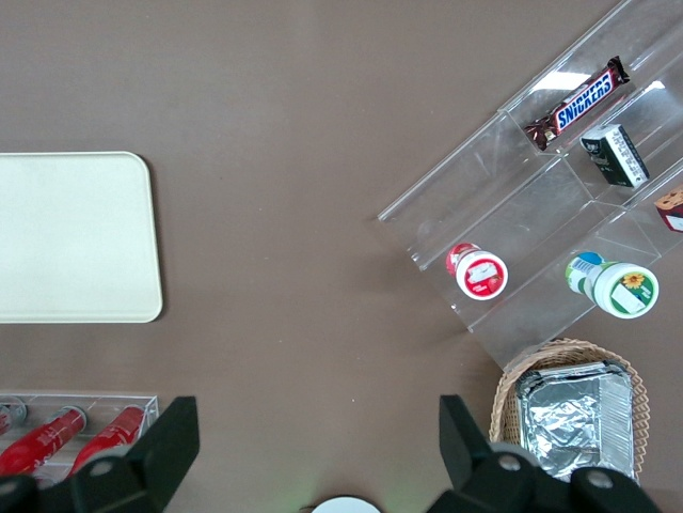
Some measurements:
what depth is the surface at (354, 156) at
That's 58.9 cm.
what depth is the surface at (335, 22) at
That's 55.4 cm.
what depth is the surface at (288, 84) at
That's 57.2 cm.
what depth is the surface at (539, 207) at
That's 59.6 cm.
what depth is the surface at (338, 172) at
That's 59.3 cm.
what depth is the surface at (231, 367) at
That's 66.0 cm.
